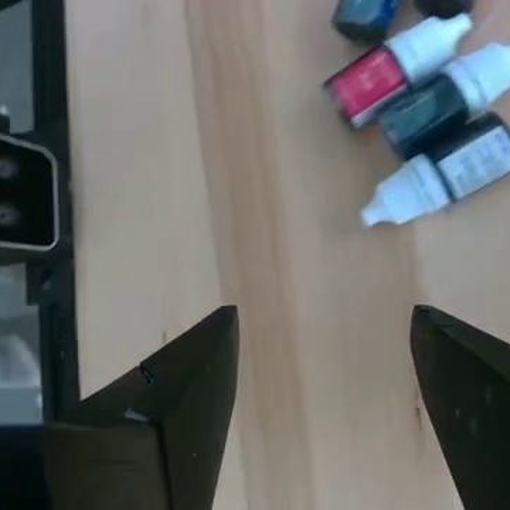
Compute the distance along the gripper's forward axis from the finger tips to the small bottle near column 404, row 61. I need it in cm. 5.6 centimeters
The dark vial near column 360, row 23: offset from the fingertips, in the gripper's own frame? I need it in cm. right 1.2 centimeters, up 7.2 centimeters, forward 6.8 centimeters
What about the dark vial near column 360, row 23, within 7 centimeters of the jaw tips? no
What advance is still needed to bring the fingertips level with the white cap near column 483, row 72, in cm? 4.8 centimeters
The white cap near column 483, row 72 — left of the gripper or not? no
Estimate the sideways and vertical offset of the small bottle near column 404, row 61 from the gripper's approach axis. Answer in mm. right 24 millimeters, up 61 millimeters
